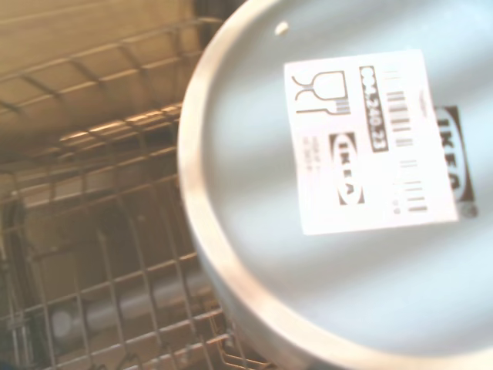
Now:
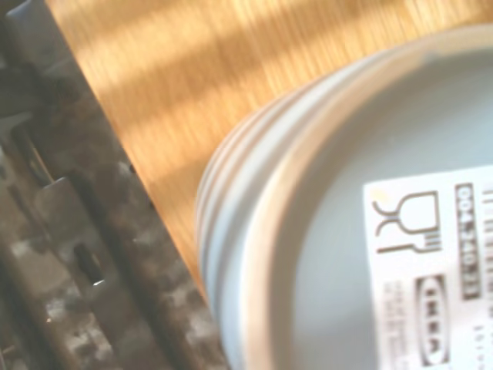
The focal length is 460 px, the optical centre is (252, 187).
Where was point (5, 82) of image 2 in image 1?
out of view
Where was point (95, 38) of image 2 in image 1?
out of view
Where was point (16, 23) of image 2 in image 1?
out of view
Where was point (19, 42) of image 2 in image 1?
out of view
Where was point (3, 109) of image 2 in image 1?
out of view
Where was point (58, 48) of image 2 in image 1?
out of view
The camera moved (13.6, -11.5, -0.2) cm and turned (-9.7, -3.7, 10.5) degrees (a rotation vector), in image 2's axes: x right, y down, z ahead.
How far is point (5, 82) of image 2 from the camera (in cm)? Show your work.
Match in image 1: out of view, so can't triangulate
Estimated depth ≈ 20.6 cm
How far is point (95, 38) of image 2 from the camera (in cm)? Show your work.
Match in image 1: out of view, so can't triangulate
Estimated depth ≈ 14.5 cm
